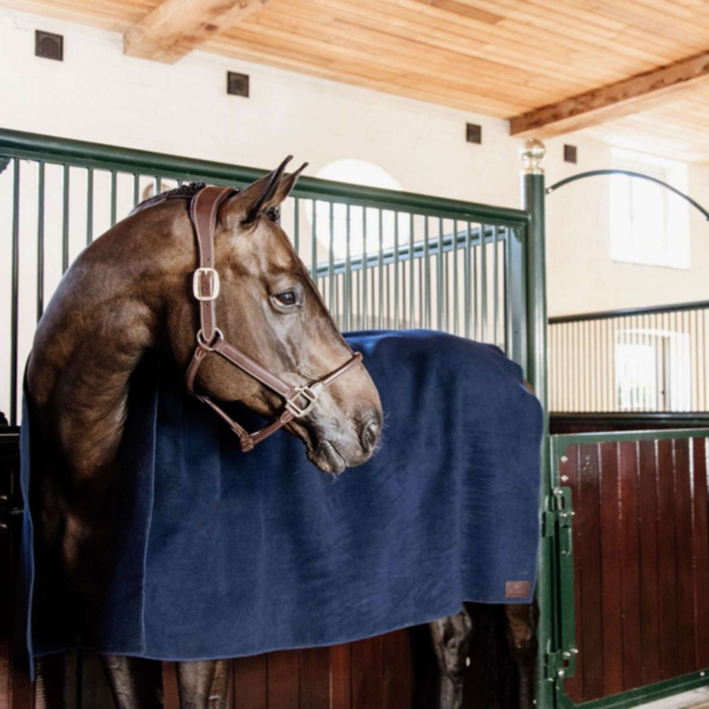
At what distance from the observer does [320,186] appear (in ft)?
6.61

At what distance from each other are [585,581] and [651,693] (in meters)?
0.46

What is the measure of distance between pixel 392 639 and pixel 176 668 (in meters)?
0.70

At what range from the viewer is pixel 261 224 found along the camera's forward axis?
132 centimetres

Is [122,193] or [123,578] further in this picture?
[122,193]

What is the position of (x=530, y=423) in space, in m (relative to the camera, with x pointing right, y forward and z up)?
(0.41, 2.02, -0.16)

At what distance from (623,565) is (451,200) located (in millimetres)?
1187

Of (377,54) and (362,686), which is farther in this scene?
(377,54)

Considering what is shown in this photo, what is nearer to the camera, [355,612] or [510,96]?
[355,612]

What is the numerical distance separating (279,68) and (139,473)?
205 inches

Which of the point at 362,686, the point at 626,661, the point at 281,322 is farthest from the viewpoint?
the point at 626,661

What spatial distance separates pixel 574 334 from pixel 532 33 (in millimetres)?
2998

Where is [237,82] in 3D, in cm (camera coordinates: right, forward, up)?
(-80, 587, 186)

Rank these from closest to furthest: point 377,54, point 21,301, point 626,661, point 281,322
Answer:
point 281,322, point 626,661, point 21,301, point 377,54

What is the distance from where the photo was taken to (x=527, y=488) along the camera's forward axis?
199cm

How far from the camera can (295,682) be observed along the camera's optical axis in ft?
6.43

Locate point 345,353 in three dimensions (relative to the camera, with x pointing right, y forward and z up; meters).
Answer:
(-0.01, 1.36, 0.00)

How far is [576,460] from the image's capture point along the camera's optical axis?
244 cm

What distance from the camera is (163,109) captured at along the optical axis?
5500mm

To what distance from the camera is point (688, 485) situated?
108 inches

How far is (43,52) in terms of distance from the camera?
16.7ft

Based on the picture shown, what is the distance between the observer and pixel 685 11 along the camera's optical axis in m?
5.20

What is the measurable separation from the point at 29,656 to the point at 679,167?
8747mm
